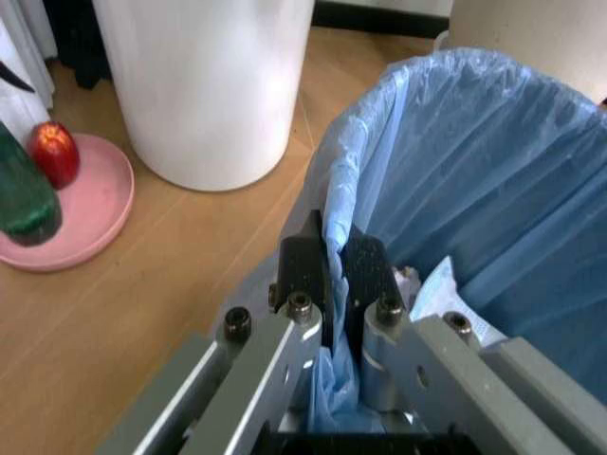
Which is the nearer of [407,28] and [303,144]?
[303,144]

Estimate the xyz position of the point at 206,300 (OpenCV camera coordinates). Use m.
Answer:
(-0.154, 0.086, 0.490)

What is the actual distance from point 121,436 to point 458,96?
18.8cm

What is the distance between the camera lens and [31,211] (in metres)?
0.440

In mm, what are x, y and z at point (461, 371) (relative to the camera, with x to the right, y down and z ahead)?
(34, 23, 65)

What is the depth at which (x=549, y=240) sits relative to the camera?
0.683 feet

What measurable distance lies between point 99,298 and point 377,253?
1.595ft

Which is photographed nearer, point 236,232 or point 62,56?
point 236,232

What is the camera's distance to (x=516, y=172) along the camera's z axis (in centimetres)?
19.9

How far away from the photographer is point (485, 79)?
16.7 centimetres

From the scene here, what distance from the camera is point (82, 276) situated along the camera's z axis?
18.30 inches

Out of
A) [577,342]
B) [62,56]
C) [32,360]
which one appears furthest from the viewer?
[62,56]

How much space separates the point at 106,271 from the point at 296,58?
1.316 feet

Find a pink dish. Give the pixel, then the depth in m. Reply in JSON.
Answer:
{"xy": [70, 222], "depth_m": 0.493}

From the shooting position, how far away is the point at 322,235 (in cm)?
11.3

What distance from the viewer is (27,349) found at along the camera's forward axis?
40.7 cm

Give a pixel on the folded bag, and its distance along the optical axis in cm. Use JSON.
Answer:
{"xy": [474, 180], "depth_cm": 21.0}

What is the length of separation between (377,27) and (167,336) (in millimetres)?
963

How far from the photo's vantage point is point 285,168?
0.663 m
